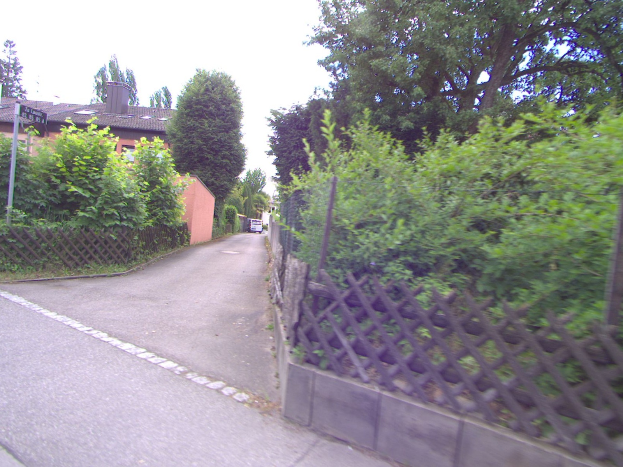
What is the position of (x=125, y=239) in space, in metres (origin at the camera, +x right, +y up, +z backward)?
(-4.06, -0.13, -8.56)

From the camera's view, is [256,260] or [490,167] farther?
[256,260]

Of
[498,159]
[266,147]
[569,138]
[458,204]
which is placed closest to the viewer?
[569,138]

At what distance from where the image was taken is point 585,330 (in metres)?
2.21

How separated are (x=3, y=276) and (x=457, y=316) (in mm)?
7300

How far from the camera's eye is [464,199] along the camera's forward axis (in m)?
3.66

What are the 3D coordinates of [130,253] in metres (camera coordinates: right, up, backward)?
(-4.05, -0.43, -8.74)

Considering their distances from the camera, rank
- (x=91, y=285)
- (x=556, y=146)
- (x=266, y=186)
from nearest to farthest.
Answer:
(x=556, y=146), (x=91, y=285), (x=266, y=186)

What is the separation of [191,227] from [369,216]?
12178mm

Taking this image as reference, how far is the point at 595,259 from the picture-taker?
2.51 metres

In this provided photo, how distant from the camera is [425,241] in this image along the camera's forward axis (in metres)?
3.53

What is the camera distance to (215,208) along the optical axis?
2342 cm

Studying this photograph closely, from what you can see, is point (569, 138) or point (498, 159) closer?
point (569, 138)

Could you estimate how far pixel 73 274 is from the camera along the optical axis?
24.8ft

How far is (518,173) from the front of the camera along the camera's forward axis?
136 inches

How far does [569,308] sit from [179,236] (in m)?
12.4

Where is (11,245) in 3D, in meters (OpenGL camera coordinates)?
(-5.21, -0.21, -6.85)

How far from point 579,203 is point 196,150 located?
2214 cm

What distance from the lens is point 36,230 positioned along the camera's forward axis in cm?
726

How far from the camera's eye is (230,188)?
78.7ft

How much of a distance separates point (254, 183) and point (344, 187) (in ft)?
193

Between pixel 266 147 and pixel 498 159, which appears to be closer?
pixel 498 159

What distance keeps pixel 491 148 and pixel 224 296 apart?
204 inches
